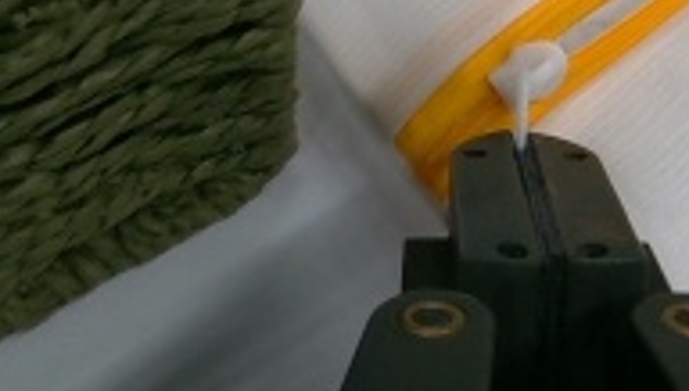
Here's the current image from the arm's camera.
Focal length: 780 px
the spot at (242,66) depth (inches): 3.9
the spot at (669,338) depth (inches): 2.6
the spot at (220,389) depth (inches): 5.0
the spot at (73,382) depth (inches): 4.9
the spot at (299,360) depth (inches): 5.1
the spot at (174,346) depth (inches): 5.0
